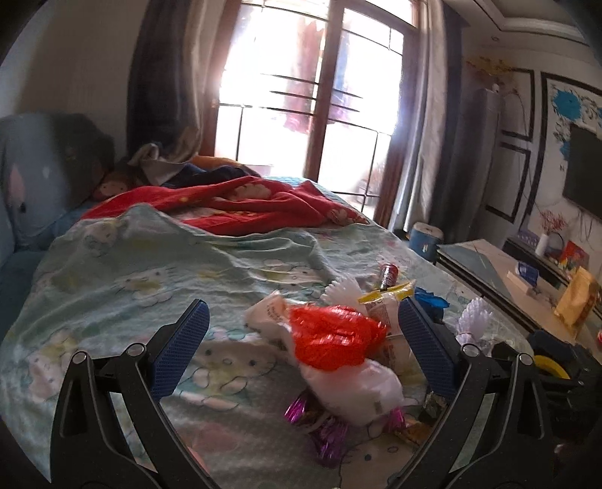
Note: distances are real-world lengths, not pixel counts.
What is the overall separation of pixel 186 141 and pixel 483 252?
5.629 ft

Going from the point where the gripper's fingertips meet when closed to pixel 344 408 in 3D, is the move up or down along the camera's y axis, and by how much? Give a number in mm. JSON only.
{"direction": "down", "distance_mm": 79}

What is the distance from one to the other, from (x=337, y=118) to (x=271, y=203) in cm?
147.4

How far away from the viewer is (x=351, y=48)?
1373 millimetres

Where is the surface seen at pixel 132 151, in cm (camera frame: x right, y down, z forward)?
(-80.6, -42.3, 83.5)

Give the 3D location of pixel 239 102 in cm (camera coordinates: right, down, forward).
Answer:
(-41.7, -93.4, 134.3)

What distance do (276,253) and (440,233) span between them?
1866 millimetres

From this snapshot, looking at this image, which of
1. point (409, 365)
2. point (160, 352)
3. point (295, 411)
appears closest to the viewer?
point (160, 352)

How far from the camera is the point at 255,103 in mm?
1386

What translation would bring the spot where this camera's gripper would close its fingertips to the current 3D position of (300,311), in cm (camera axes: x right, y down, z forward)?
(0.0, 1.8, 3.7)

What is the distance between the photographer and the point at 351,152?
1830mm

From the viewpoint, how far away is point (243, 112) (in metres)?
1.389

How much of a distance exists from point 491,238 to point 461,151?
3.245 feet

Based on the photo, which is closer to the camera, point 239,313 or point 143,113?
point 239,313

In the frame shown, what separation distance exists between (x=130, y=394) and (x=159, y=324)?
0.228 m

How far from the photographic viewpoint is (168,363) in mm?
64

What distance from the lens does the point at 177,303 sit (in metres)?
0.262

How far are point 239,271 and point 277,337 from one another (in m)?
0.155

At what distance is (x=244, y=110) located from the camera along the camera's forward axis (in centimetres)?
138.4

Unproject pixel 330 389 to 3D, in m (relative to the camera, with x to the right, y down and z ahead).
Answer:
(0.020, 0.101, 0.132)

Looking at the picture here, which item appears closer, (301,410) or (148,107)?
(301,410)

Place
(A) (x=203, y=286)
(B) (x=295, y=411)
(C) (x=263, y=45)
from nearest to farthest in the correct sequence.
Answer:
(B) (x=295, y=411), (A) (x=203, y=286), (C) (x=263, y=45)

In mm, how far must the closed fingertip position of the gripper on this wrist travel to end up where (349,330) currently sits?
54

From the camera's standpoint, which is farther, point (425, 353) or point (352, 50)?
point (352, 50)

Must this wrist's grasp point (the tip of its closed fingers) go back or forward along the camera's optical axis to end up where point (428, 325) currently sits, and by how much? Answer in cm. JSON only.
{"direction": "back", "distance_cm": 5.1}

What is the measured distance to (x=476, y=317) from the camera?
0.727 ft

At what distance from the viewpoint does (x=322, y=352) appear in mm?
130
